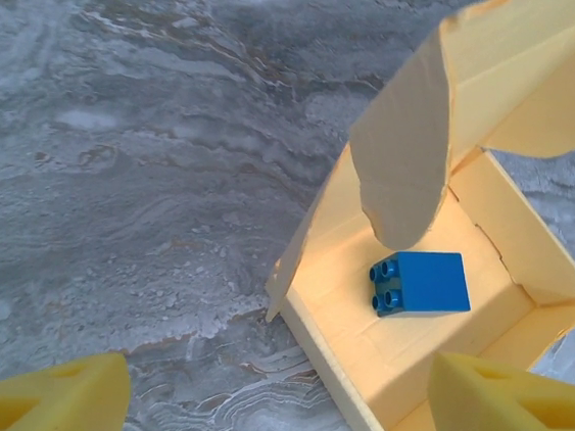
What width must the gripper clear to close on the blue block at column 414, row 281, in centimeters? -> About 3.1 centimeters
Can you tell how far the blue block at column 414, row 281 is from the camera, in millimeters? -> About 209 millimeters
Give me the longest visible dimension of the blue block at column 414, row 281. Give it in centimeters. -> About 4.7 centimeters
